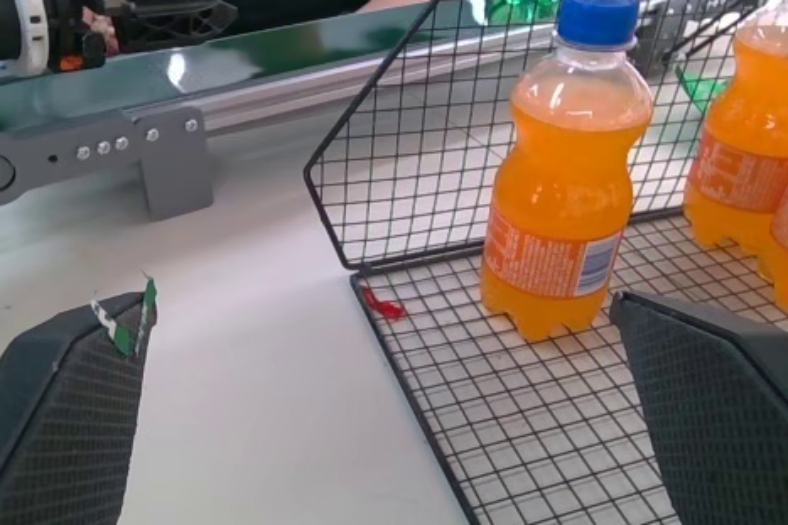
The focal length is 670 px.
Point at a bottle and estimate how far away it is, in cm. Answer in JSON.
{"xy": [582, 105], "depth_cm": 26.5}
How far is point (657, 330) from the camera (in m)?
0.090
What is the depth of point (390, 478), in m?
0.268
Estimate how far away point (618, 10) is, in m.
0.253
